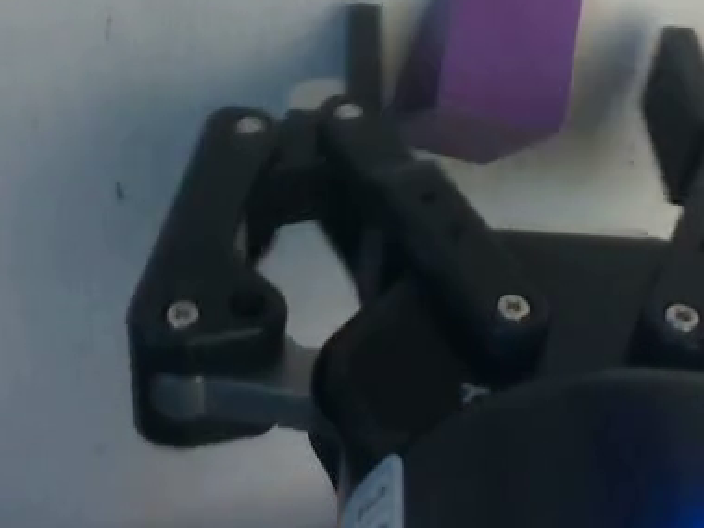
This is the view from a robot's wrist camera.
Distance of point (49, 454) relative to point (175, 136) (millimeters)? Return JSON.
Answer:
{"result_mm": 115}
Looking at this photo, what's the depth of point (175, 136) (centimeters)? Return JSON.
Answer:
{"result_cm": 25.8}
